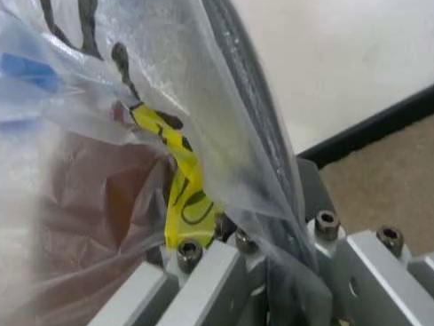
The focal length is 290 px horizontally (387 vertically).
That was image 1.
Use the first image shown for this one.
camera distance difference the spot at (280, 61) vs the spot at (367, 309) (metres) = 0.38
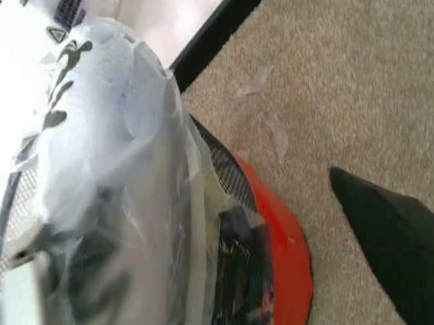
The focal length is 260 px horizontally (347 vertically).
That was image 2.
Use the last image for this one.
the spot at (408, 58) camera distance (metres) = 0.31
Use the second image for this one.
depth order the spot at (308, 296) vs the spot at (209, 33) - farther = spot at (209, 33)
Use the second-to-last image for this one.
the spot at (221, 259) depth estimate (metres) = 0.08
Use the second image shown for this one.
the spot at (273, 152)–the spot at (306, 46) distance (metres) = 0.12
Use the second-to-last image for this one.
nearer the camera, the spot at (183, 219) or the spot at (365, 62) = spot at (183, 219)
